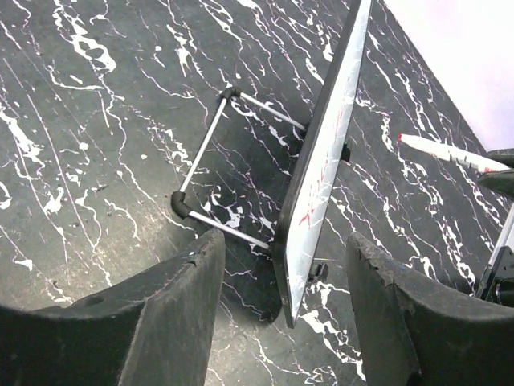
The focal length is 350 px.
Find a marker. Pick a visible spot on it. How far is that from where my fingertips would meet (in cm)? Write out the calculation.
Where the fingertips would meet: pixel (283, 238), depth ≈ 14.9 cm
Marker: pixel (445, 152), depth ≈ 23.4 cm
Forward = object depth − fingertip depth = 23.4 − 14.9 = 8.5 cm
Right of the fingertips ≈ 10.8 cm
Down from the fingertips ≈ -4.8 cm
Distance = √(forward² + right² + down²) = √(8.5² + 10.8² + (-4.8)²) = 14.6 cm
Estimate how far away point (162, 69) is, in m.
0.355
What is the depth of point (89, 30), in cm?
32.6
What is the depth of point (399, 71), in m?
0.600
